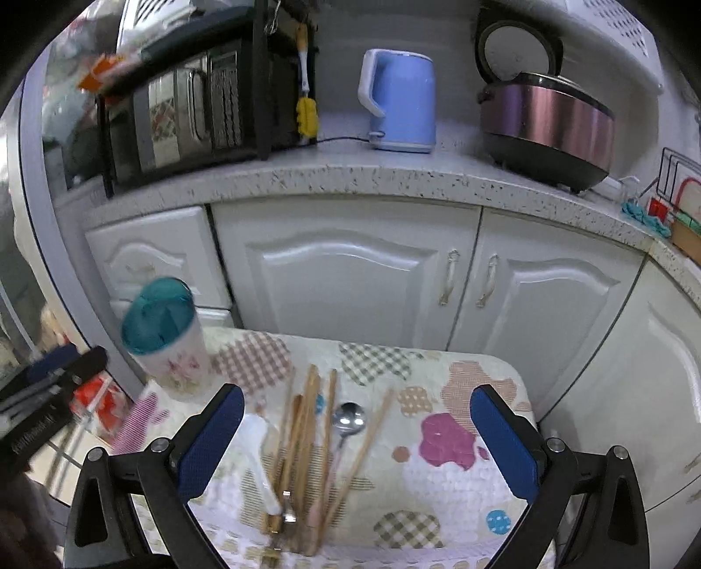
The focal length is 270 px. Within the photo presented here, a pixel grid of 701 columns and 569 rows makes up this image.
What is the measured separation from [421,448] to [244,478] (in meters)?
0.210

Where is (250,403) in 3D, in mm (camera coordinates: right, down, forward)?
(-140, 126, 333)

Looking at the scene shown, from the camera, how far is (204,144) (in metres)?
0.393

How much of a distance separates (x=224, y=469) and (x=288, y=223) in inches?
14.20

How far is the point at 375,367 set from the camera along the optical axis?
383mm

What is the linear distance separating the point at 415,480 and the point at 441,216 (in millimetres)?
352

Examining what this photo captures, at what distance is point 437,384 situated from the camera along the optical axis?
1.178 feet

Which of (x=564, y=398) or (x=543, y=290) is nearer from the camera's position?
(x=543, y=290)

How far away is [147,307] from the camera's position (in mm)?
313

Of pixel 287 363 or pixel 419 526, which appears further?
pixel 287 363

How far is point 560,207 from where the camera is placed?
299 millimetres

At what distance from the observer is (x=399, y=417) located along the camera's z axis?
320 mm

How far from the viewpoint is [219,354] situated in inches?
15.71

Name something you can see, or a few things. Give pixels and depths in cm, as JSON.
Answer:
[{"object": "white spoon", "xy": [254, 451], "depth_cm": 27.8}, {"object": "speckled counter", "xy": [350, 179], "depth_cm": 33.0}, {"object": "rice cooker", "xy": [547, 127], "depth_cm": 30.3}, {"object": "metal spoon", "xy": [348, 417], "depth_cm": 31.2}, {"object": "blue kettle", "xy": [401, 101], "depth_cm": 42.7}]

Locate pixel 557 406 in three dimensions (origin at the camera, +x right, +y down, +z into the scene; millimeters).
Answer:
(645, 304, 637)

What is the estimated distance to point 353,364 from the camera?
0.388 meters

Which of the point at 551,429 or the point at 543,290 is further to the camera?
the point at 551,429

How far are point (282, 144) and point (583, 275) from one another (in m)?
0.690
